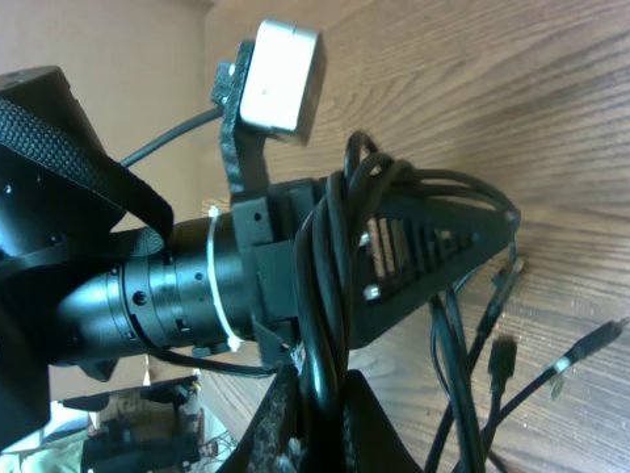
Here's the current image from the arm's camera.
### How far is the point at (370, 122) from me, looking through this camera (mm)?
Approximately 447 mm.

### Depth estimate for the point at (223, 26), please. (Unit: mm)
797 mm.

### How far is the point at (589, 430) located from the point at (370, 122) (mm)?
It comes to 328 mm.

